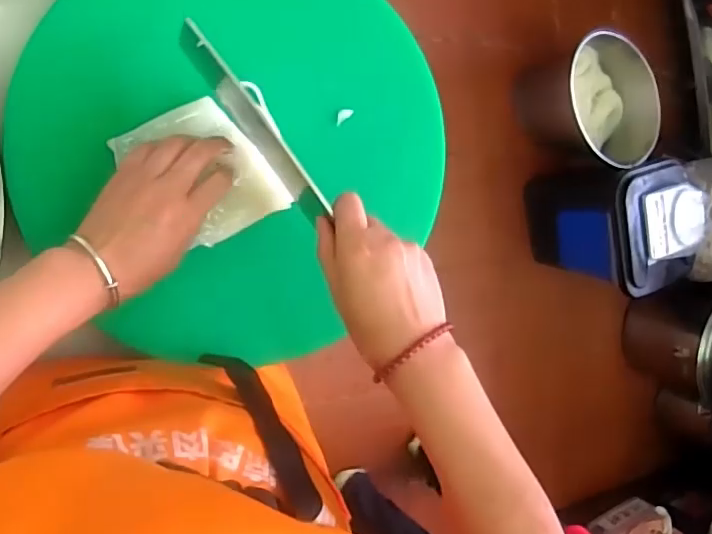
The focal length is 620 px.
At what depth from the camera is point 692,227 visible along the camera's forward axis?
1438 mm

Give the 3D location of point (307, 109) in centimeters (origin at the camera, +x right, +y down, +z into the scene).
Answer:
(-4.1, -14.6, 55.8)

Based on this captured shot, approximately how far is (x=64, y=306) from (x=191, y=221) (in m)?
0.12

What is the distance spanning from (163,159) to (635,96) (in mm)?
1481

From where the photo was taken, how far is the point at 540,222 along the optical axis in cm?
164.3

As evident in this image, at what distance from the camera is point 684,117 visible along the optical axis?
1.84 metres

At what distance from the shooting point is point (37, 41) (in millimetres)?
454

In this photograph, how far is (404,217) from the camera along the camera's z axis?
1.976ft

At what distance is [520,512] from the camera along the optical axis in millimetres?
375

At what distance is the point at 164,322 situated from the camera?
51.9 cm

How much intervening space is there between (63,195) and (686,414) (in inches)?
78.42

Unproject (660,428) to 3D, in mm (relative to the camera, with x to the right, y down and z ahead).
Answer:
(1097, 523, 1926)

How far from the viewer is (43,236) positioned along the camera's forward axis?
18.84 inches

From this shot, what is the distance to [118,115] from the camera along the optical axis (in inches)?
19.29

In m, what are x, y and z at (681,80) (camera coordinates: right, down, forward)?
(1.142, -0.646, 1.833)

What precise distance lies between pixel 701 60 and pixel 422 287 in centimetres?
190.7
